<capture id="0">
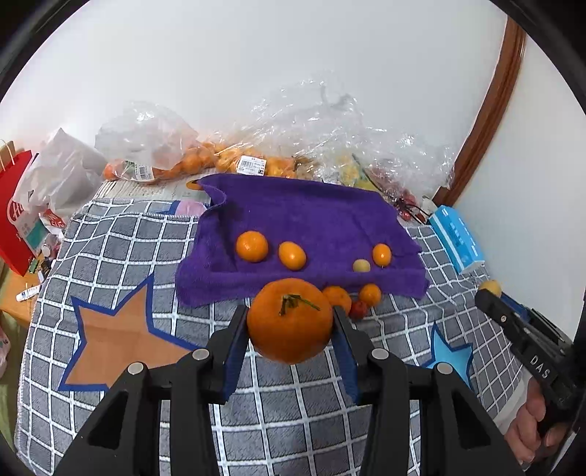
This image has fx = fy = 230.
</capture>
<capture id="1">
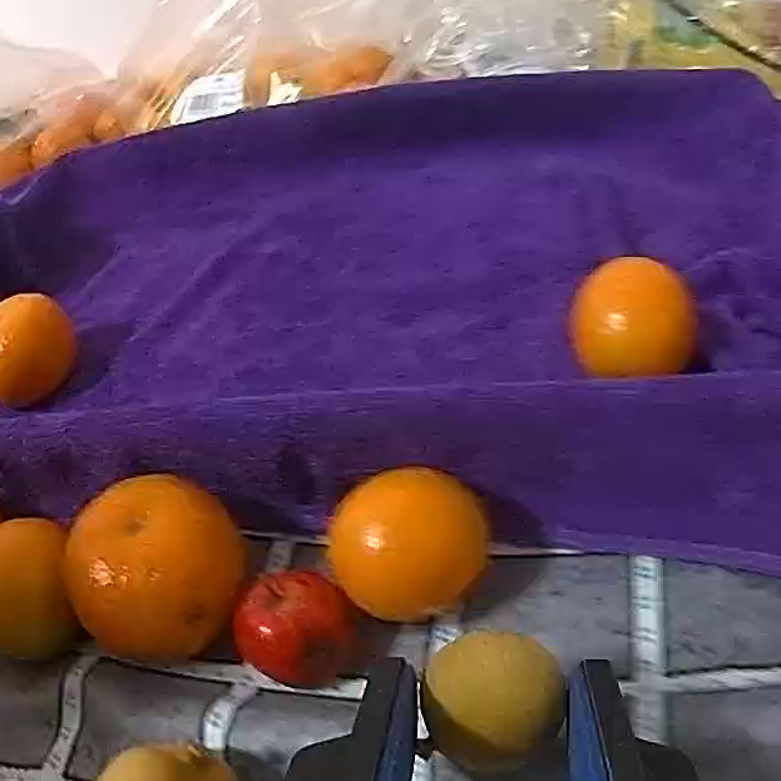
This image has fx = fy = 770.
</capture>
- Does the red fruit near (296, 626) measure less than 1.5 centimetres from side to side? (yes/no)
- no
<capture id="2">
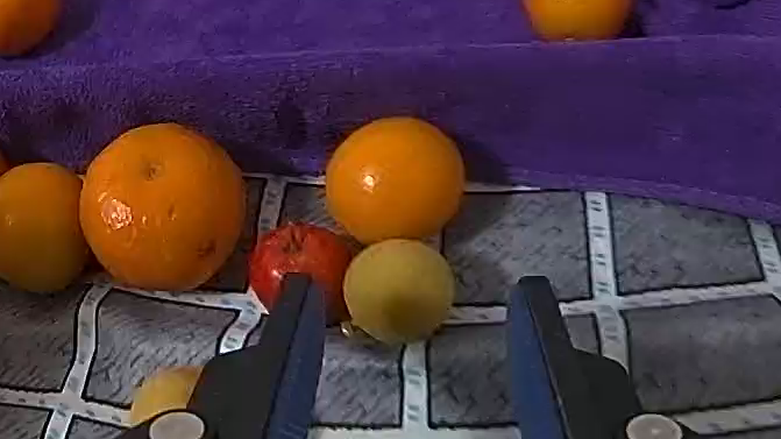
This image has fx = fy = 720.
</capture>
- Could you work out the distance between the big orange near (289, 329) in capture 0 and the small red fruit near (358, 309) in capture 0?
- Around 19.9 centimetres, point to point.
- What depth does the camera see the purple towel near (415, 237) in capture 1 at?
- Looks like 26.8 centimetres.
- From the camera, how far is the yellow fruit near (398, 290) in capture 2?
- It's 14.9 centimetres away.
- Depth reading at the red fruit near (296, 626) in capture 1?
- Estimated at 14.9 centimetres.
